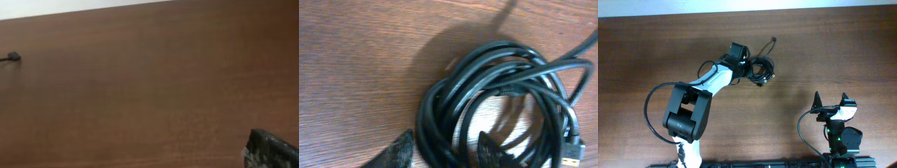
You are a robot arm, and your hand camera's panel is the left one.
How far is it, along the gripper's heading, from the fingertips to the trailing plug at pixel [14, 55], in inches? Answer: 13.7
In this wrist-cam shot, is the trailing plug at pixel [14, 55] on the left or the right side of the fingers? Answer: left
